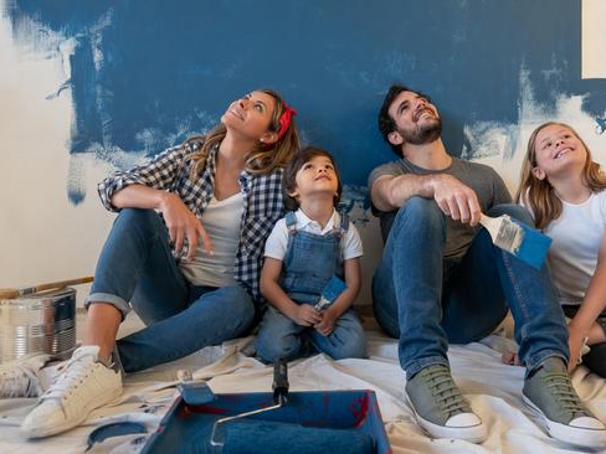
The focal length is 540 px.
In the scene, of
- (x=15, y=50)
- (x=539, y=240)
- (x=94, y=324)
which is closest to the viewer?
(x=539, y=240)

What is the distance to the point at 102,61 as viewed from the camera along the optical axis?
182 cm

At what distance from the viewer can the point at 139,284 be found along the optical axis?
1414 mm

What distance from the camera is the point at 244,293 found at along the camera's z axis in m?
1.43

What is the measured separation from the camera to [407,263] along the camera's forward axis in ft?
3.51

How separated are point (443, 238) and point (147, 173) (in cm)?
79

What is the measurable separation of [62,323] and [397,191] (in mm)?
898

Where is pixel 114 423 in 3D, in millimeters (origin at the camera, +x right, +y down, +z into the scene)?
(-337, 354, 997)

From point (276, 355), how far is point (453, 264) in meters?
0.50

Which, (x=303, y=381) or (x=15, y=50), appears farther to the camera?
(x=15, y=50)

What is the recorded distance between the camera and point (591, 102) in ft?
5.78

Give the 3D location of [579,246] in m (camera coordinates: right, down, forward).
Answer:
(0.71, 0.05, 1.35)

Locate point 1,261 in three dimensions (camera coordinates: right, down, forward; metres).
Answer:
(-1.00, 0.11, 1.87)

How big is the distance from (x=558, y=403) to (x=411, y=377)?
0.26m

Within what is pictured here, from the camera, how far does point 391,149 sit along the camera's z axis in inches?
70.5

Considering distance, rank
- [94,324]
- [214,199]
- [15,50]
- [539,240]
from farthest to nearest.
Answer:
[15,50] → [214,199] → [94,324] → [539,240]

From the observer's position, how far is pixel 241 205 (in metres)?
1.55

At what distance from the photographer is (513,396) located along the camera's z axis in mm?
1095

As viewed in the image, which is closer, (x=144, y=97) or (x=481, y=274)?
(x=481, y=274)

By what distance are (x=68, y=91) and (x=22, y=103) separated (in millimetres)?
156

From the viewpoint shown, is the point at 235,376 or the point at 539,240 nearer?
the point at 539,240

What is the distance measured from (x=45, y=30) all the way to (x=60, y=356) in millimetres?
1124

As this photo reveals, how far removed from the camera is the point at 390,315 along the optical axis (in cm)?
141
